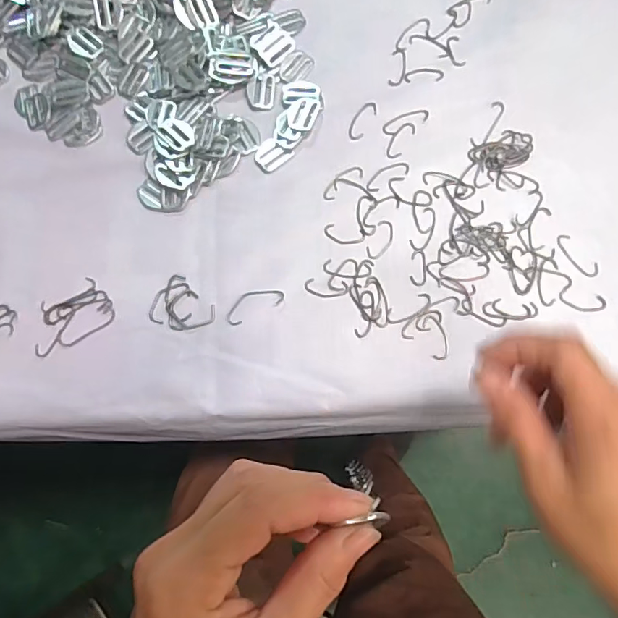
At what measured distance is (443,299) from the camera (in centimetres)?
36.1

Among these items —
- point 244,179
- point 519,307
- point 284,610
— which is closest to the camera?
point 284,610

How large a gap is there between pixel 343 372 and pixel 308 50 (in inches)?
11.09

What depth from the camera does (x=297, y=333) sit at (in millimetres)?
358

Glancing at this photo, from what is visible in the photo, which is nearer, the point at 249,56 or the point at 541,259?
the point at 541,259

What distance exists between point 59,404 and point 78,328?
0.193 ft

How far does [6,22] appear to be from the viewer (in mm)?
431

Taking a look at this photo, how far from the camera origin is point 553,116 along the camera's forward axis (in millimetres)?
390

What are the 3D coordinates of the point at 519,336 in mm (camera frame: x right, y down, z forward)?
(100, 13, 228)

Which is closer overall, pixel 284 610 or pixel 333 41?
pixel 284 610

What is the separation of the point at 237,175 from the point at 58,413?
0.231m

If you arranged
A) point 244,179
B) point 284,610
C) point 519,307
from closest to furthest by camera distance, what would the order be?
1. point 284,610
2. point 519,307
3. point 244,179

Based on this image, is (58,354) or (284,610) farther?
(58,354)

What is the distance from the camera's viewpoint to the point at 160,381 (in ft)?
1.160

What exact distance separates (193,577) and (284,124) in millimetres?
344

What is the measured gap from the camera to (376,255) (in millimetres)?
372

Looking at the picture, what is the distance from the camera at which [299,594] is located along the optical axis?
0.574ft

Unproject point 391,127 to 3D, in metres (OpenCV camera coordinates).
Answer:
(0.068, -0.151, 0.399)

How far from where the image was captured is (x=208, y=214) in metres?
0.387

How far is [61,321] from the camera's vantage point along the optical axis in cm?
36.9

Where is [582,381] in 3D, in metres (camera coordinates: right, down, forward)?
(0.118, 0.031, 0.207)

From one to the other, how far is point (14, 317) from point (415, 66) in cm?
38.5

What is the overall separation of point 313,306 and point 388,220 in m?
0.092
